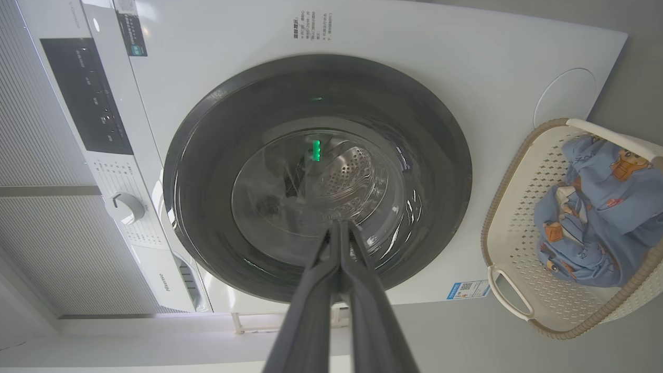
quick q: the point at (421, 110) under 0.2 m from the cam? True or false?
False.
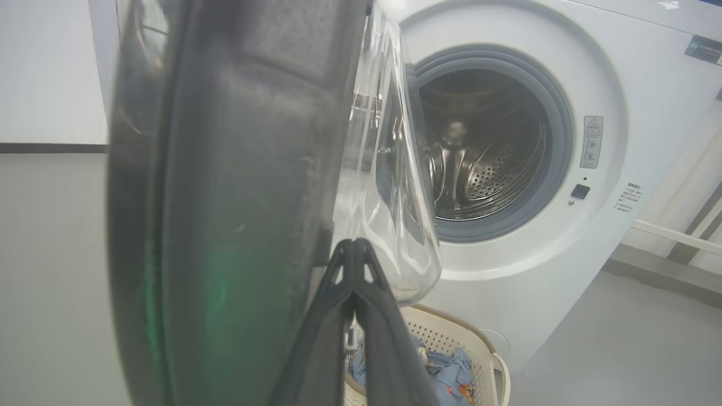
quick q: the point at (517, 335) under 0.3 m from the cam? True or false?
False.
